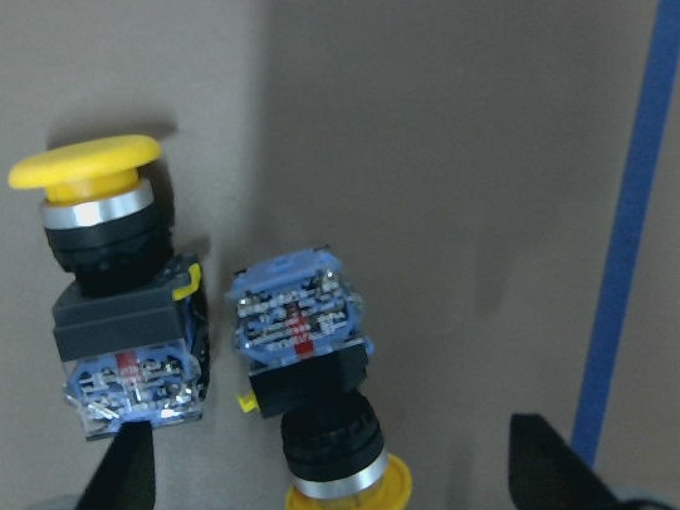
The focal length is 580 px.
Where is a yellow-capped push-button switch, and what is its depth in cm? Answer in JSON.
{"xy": [92, 170], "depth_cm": 15.0}
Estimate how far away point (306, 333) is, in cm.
16.0
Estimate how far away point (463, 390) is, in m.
0.195
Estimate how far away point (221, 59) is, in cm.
17.2
